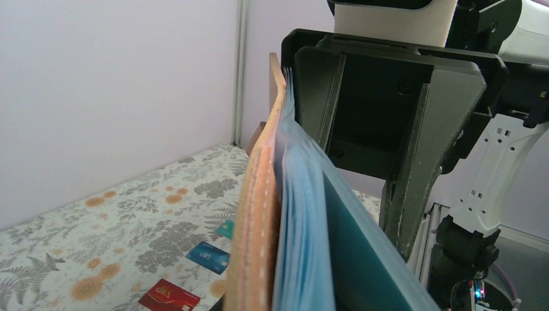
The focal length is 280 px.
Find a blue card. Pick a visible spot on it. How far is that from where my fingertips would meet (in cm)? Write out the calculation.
Where the fingertips would meet: pixel (281, 256), depth ≈ 9.5 cm
Blue card: pixel (206, 255), depth ≈ 55.2 cm
Ahead = object depth − fingertip depth = 55.2 − 9.5 = 45.7 cm
Right of the fingertips ≈ -13.8 cm
Down from the fingertips ≈ 16.5 cm
Distance = √(ahead² + right² + down²) = √(45.7² + (-13.8)² + 16.5²) = 50.5 cm
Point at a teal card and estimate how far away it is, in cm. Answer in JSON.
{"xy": [223, 230], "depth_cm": 62.3}
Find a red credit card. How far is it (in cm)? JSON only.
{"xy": [166, 297], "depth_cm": 46.0}
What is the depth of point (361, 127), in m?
0.146
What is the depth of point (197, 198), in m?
0.724
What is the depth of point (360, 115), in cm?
14.2
